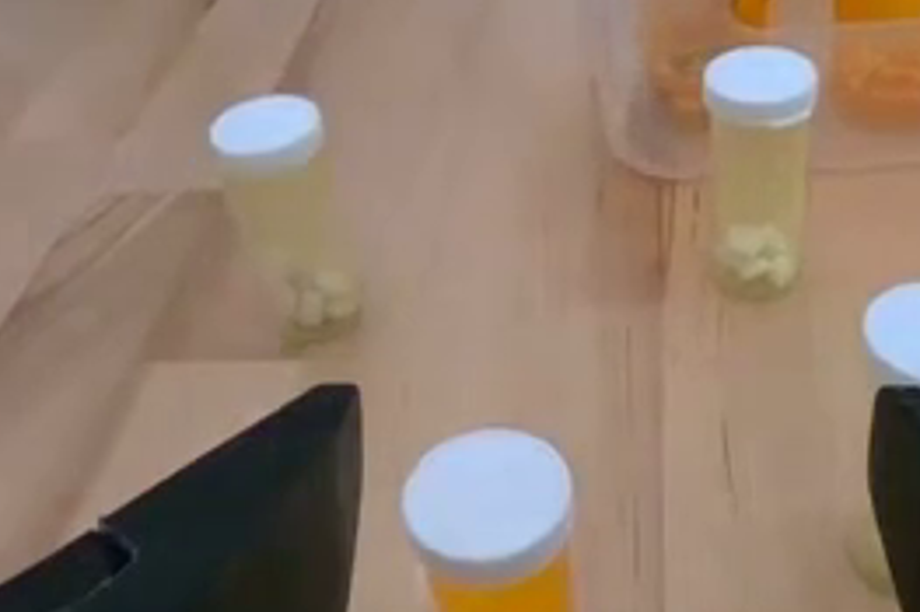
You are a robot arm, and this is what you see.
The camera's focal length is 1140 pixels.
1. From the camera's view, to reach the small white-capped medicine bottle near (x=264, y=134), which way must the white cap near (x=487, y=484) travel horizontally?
left
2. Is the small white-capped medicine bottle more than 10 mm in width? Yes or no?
yes
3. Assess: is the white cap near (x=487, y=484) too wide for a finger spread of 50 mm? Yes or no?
no
